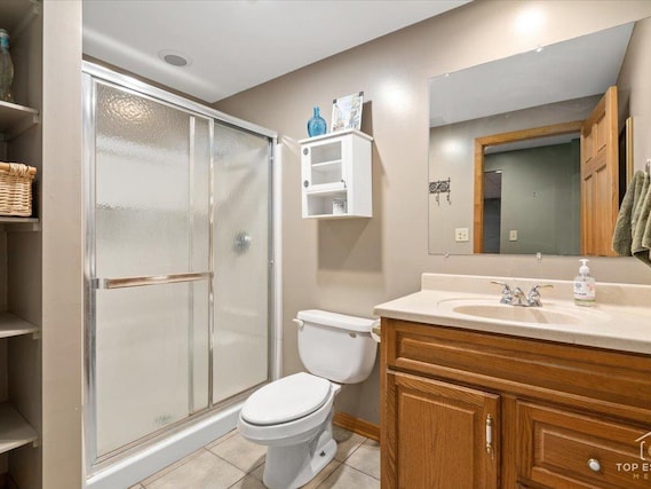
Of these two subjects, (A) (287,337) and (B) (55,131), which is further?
(A) (287,337)

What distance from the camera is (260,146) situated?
235 centimetres

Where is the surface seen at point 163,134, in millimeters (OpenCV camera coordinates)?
(-872, -592, 1856)

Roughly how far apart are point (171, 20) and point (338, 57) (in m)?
0.93

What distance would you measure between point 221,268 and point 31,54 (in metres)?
1.27

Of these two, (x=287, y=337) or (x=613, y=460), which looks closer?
(x=613, y=460)

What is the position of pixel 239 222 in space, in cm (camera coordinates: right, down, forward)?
(-56, -14, 224)

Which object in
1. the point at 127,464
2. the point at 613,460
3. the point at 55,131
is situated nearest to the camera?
the point at 613,460

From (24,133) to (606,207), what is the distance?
2.31 metres

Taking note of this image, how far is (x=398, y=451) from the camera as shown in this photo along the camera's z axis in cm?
124

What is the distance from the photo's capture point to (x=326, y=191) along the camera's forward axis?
1.91 m

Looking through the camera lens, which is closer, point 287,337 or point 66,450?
point 66,450

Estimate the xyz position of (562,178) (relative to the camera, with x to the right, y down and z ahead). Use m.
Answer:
(1.03, -0.29, 1.41)

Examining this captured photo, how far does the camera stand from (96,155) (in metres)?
1.59

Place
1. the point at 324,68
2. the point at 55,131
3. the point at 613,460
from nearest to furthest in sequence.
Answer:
the point at 613,460 < the point at 55,131 < the point at 324,68

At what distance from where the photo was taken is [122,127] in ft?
5.57

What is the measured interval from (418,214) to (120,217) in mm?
1512

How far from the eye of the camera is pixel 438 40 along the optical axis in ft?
5.66

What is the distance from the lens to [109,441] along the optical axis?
164 cm

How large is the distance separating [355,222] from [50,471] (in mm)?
1676

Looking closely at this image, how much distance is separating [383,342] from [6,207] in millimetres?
1366

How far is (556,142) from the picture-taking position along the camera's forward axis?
1.42 m

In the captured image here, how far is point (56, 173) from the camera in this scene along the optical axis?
1.24 m
